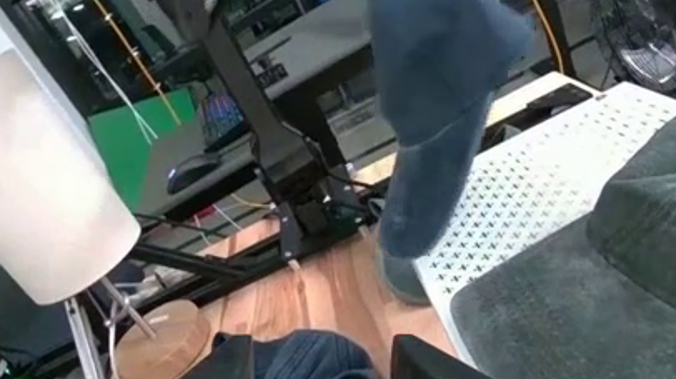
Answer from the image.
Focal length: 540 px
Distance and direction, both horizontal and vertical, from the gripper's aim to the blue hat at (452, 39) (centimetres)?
right by 8.8 / up by 6.8
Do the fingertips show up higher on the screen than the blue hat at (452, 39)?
no
